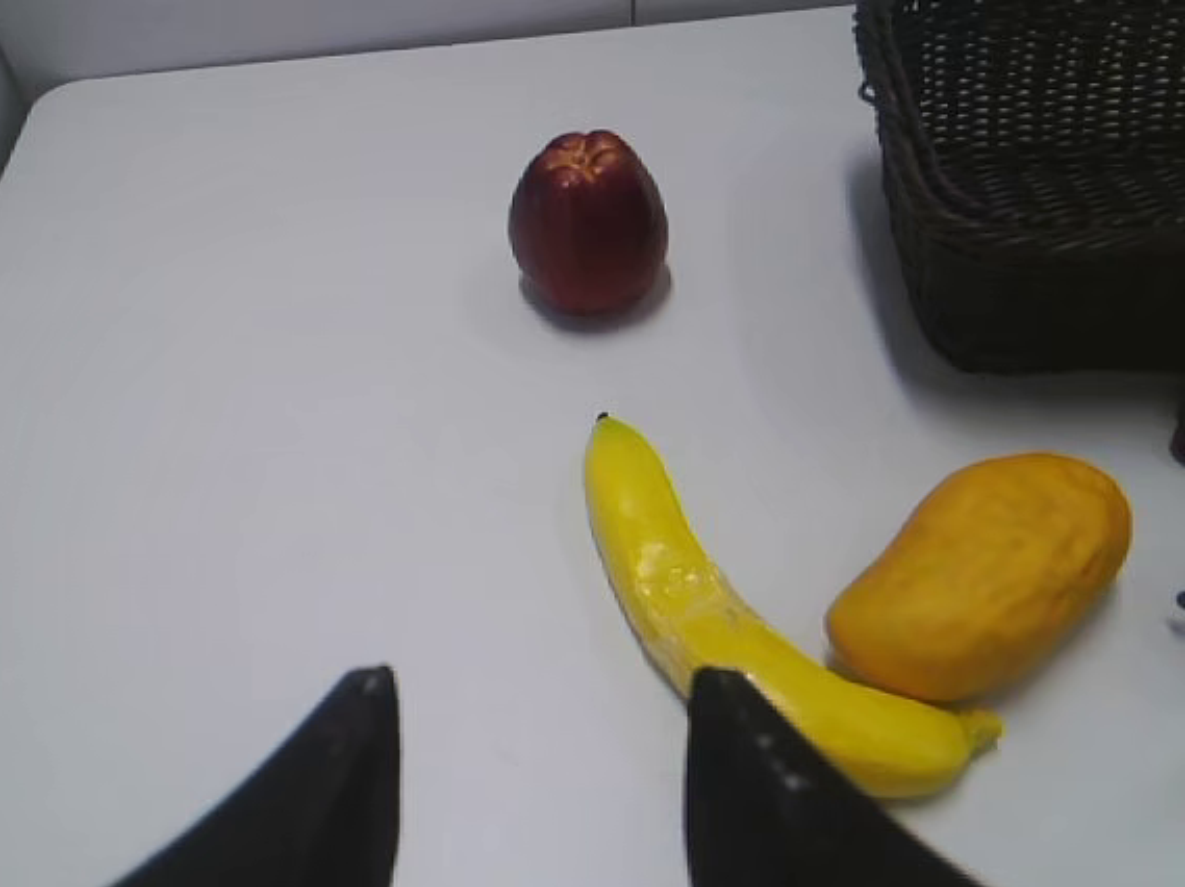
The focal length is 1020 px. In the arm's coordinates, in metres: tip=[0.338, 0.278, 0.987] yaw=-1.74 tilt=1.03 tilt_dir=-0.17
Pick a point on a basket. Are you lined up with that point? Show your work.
Basket: at (1061, 282)
Going straight down, the gripper lands: below the picture
Offset right in the picture ≈ 0.211 m
Offset up in the picture ≈ 0.267 m
Picture right, in the arm's axes = (cos(yaw), sin(yaw)) = (cos(-1.74), sin(-1.74)) = (-0.168, -0.986)
Picture up, in the arm's axes = (-sin(yaw), cos(yaw)) = (0.986, -0.168)
Move = offset right * picture right + offset up * picture up = 0.211 * (-0.168, -0.986) + 0.267 * (0.986, -0.168) = (0.228, -0.253) m
New position = tip + move = (0.338, 0.278) + (0.228, -0.253) = (0.566, 0.025) m
Length of the move = sqrt(0.228^2 + (-0.253)^2) = 0.341 m
Lined up (within 0.02 m)? 0.341 >= 0.02, so no
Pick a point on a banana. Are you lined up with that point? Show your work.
Banana: at (752, 652)
Going straight down, the gripper lands: below the picture
Offset right in the picture ≈ 0.077 m
Offset up in the picture ≈ 0.121 m
Picture right, in the arm's axes = (cos(yaw), sin(yaw)) = (cos(-1.74), sin(-1.74)) = (-0.168, -0.986)
Picture up, in the arm's axes = (-sin(yaw), cos(yaw)) = (0.986, -0.168)
Move = offset right * picture right + offset up * picture up = 0.077 * (-0.168, -0.986) + 0.121 * (0.986, -0.168) = (0.106, -0.096) m
New position = tip + move = (0.338, 0.278) + (0.106, -0.096) = (0.444, 0.182) m
Length of the move = sqrt(0.106^2 + (-0.096)^2) = 0.143 m
Lined up (within 0.02 m)? 0.143 >= 0.02, so no
